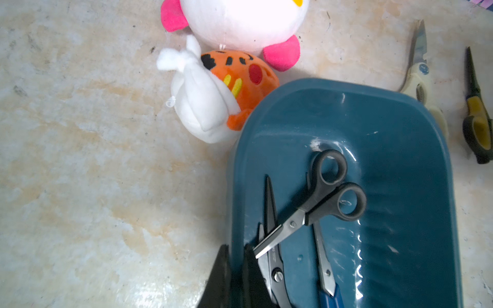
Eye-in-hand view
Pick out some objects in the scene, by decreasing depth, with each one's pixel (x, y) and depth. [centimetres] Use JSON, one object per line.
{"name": "white-handled scissors", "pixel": [417, 85], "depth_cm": 23.1}
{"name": "black-handled scissors", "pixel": [323, 200], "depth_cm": 15.2}
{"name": "white and pink plush toy", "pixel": [269, 27], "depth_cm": 15.0}
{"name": "blue-handled scissors", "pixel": [330, 296], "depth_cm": 14.6}
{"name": "blue plastic bin", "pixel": [403, 251], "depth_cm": 13.6}
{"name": "orange and white plush toy", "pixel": [214, 93], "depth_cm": 13.3}

